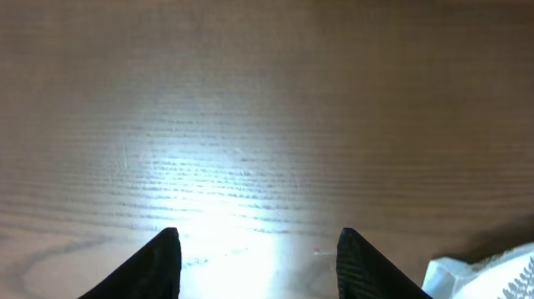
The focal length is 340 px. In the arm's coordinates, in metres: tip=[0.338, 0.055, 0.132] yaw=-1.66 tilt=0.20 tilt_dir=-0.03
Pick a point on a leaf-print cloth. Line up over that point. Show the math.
Leaf-print cloth: at (530, 283)
Going straight down, the gripper lands at: (262, 134)
Error right in the image: about 0.189 m
Error up in the image: about -0.104 m
Image right, in the arm's axes = (cos(yaw), sin(yaw)) = (cos(-1.66), sin(-1.66)) = (-0.089, -0.996)
Image up, in the arm's axes = (-sin(yaw), cos(yaw)) = (0.996, -0.089)
Move = error right * image right + error up * image up = 0.189 * (-0.089, -0.996) + (-0.104) * (0.996, -0.089) = (-0.120, -0.179) m
New position = tip + move = (0.338, 0.055) + (-0.120, -0.179) = (0.218, -0.124) m
Distance to move = sqrt((-0.120)^2 + (-0.179)^2) = 0.216 m
Lined up to begin with (within 0.02 m)? 0.216 >= 0.02, so no
